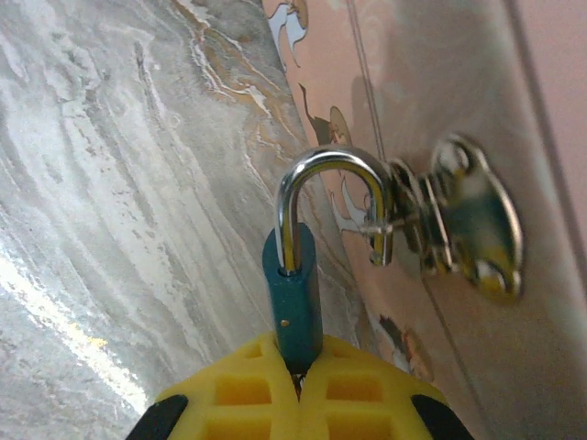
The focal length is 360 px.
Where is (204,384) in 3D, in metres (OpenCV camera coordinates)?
(-0.017, 0.031, 0.068)

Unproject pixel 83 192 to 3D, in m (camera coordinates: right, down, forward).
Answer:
(-0.063, -0.008, 0.106)

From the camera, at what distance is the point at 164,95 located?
0.360 ft

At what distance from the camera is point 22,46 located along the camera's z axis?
10.2cm

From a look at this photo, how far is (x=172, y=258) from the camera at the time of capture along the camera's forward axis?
0.112 m

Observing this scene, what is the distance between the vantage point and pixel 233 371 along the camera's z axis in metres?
0.073

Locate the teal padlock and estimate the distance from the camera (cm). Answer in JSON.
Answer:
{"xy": [292, 293], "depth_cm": 7.0}

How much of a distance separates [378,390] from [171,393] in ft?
0.126

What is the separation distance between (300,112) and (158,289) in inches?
2.81

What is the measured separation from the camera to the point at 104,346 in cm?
10.8

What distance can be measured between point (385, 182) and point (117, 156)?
8.3 cm

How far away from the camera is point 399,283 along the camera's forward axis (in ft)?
0.287

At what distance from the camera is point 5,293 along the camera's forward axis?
0.337 ft

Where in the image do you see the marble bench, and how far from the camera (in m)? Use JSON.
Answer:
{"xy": [120, 183], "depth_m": 0.108}

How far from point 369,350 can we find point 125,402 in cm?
8.0

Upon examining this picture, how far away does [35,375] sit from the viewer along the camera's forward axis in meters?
0.105

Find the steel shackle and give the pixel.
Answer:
(335, 165)

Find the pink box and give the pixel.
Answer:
(440, 82)

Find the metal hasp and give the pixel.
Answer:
(468, 221)
